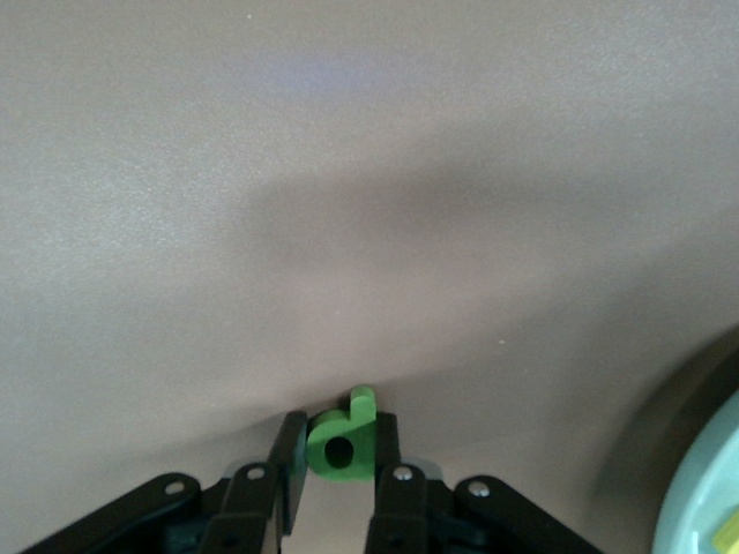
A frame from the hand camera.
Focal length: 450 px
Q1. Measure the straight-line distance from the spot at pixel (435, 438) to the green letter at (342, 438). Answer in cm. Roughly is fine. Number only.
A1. 3

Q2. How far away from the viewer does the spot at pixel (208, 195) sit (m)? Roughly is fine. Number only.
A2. 0.14

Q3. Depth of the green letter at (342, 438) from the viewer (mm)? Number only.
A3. 154

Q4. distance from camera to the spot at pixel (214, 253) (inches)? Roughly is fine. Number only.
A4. 6

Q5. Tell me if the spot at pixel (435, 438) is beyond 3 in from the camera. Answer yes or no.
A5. yes

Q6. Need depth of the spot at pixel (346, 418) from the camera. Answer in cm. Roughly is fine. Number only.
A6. 15

